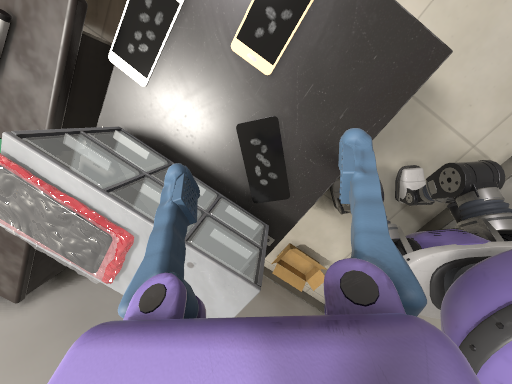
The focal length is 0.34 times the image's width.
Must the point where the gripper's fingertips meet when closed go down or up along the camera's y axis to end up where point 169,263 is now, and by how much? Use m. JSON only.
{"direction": "down", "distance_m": 0.049}

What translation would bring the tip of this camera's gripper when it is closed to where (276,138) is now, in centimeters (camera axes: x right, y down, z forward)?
(3.3, -7.6, 20.7)

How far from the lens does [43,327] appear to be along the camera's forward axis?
1.832ft

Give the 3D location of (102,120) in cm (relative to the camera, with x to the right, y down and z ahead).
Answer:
(-30.1, -14.0, 37.5)

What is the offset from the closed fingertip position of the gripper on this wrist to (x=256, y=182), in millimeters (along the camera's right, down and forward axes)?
(-3, 1, 241)

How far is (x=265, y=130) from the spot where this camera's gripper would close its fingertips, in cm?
22.4

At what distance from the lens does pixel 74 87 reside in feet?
1.118

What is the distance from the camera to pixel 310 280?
1.236m

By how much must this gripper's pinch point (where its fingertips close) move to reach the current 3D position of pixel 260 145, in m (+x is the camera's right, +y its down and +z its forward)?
(0.004, -0.066, 0.215)

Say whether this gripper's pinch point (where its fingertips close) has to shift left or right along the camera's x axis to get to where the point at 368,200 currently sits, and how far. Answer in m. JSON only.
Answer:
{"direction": "right", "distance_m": 0.041}

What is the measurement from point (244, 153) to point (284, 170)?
82 mm

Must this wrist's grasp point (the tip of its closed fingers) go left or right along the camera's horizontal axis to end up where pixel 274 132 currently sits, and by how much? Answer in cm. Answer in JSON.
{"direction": "right", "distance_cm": 2.9}

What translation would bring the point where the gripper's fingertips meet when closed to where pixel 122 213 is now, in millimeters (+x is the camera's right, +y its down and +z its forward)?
(-169, 46, 101)

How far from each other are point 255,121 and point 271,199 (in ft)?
0.495

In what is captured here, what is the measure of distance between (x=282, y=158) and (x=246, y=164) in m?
0.069

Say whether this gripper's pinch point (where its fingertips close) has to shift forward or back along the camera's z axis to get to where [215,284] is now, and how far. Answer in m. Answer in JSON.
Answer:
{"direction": "forward", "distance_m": 0.124}

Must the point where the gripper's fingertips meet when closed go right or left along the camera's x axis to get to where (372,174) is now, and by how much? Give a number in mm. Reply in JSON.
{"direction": "right", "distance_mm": 49}

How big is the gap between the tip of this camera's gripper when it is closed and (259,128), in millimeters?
225

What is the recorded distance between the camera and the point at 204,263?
0.812ft

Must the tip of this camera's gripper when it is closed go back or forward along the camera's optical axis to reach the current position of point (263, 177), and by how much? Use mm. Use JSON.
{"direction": "forward", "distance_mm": 236}
